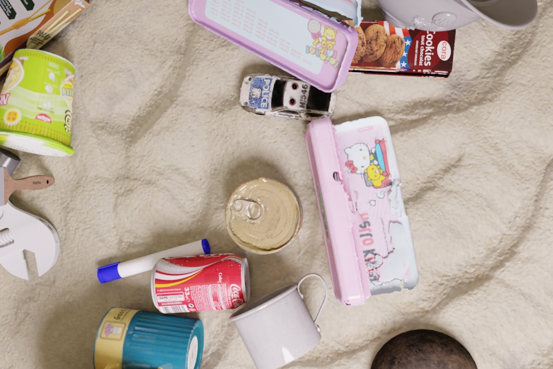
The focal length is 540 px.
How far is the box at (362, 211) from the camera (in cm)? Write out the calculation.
Opposite edges: (327, 117), (363, 303)
Actual size ≈ 20.5 cm
Size in the image = √((363 − 327)² + (303 − 117)²) = 189 px
Distance from the camera = focal length × actual size / size in the image = 540 × 20.5 / 189 = 58.6 cm
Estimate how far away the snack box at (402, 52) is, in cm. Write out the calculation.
Opposite edges: (357, 45), (453, 55)
Actual size ≈ 10.7 cm
Size in the image = √((453 − 357)² + (55 − 45)²) = 97 px
Distance from the camera = focal length × actual size / size in the image = 540 × 10.7 / 97 = 59.6 cm
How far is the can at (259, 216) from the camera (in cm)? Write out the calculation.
Opposite edges: (225, 216), (302, 216)
Actual size ≈ 8.9 cm
Size in the image = 302 − 225 = 77 px
Distance from the camera = focal length × actual size / size in the image = 540 × 8.9 / 77 = 62.4 cm
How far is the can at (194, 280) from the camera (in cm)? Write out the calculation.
Opposite edges: (150, 287), (249, 279)
Actual size ≈ 11.3 cm
Size in the image = √((249 − 150)² + (287 − 279)²) = 99 px
Distance from the camera = focal length × actual size / size in the image = 540 × 11.3 / 99 = 61.6 cm
